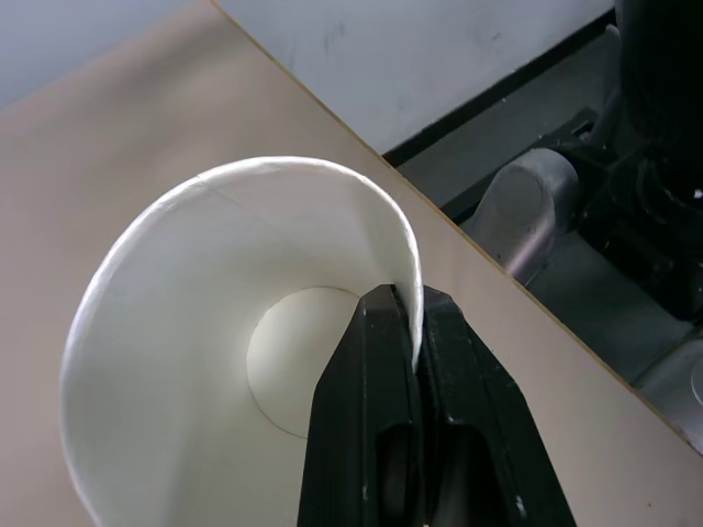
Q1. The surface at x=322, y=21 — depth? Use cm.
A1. 66.0 centimetres.

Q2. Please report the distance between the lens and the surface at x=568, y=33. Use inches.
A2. 39.7 inches.

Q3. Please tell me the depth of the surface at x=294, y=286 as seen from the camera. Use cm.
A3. 13.6 centimetres.

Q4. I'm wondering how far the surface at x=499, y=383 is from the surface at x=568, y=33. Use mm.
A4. 1207 millimetres.

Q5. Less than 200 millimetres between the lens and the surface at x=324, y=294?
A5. Yes.

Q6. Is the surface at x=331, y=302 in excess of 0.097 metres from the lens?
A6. Yes.

